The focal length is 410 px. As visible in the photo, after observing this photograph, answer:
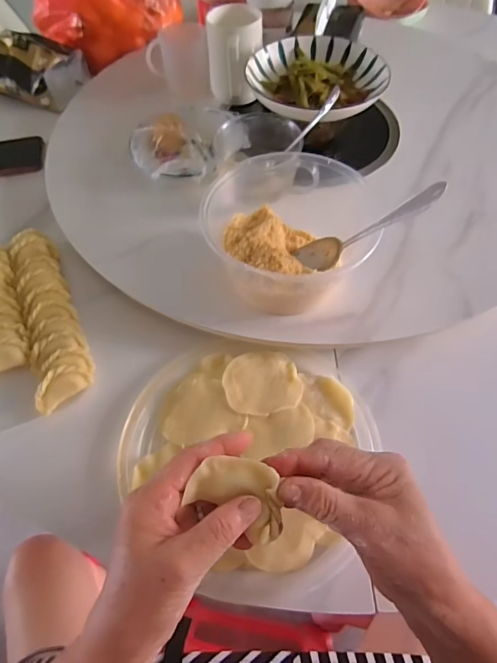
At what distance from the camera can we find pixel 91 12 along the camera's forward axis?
2.422 ft

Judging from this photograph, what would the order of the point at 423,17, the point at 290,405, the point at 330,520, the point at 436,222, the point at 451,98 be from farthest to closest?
the point at 423,17
the point at 451,98
the point at 436,222
the point at 290,405
the point at 330,520

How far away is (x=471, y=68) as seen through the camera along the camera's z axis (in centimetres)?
71.6

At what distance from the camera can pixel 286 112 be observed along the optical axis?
1.756ft

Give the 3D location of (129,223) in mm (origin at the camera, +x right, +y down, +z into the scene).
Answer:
(-149, -135, 516)

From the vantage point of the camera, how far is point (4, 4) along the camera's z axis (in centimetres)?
107.9

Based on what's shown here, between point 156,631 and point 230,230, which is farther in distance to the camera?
point 230,230

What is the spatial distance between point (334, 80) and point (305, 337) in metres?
0.372

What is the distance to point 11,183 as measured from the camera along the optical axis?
62.2 cm

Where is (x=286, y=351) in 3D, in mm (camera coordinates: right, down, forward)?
(41, 22, 442)

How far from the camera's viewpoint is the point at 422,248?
49.2 centimetres

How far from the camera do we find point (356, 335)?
425 mm

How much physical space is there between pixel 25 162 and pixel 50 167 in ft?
0.409

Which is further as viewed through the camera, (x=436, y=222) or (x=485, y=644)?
(x=436, y=222)

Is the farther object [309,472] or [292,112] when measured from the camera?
[292,112]

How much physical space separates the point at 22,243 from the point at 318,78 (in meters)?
0.437

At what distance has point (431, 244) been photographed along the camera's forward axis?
496 mm

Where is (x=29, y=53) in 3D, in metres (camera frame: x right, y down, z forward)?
(-0.355, -0.450, 0.672)

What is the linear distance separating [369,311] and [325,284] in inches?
3.20

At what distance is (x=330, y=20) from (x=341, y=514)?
69.6 centimetres

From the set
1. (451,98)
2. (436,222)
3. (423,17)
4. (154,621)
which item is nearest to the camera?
(154,621)

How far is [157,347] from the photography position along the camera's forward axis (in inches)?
17.97

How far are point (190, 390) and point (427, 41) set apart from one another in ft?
2.511
